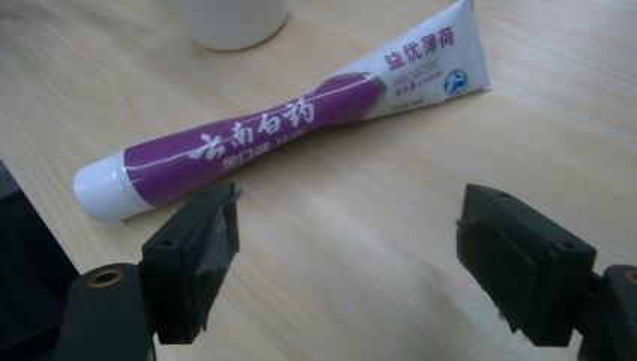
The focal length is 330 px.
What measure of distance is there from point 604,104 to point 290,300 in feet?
0.57

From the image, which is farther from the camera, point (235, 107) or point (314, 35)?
point (314, 35)

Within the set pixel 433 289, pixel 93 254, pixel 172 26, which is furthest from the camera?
pixel 172 26

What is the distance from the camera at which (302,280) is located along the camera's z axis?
0.13 m

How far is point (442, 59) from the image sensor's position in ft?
0.49

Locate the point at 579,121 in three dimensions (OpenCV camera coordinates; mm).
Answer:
(123, -28, 153)

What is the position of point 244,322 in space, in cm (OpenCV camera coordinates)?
(-2.8, 5.4, 12.3)

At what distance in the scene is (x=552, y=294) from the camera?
0.210ft

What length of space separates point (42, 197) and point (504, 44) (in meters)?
0.26

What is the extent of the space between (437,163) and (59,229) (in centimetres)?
18.1

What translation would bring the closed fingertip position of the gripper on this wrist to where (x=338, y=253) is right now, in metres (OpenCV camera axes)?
(0.000, 0.023, 0.021)

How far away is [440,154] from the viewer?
0.15 metres

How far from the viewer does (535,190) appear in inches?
5.41

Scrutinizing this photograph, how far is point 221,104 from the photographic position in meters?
0.19

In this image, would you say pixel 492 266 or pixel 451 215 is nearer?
pixel 492 266

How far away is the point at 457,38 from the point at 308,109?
0.08 m

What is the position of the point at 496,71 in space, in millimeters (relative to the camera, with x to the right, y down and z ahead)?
(96, -59, 175)

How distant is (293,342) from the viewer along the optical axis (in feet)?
0.39

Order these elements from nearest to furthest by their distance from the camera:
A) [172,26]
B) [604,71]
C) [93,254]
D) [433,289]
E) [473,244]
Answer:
[473,244]
[433,289]
[93,254]
[604,71]
[172,26]

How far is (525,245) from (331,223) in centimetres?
8.1

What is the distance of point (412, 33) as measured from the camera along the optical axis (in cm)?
14.4

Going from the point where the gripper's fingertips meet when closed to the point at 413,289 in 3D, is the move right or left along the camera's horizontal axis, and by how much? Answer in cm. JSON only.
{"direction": "right", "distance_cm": 2.7}

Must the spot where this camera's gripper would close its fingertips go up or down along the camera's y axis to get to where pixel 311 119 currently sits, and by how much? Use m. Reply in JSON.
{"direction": "up", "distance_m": 0.032}

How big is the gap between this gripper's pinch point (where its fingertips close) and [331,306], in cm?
4.2

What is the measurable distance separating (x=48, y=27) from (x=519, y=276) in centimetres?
34.3

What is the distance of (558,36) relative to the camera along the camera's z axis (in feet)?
0.60

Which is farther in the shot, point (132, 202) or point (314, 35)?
point (314, 35)
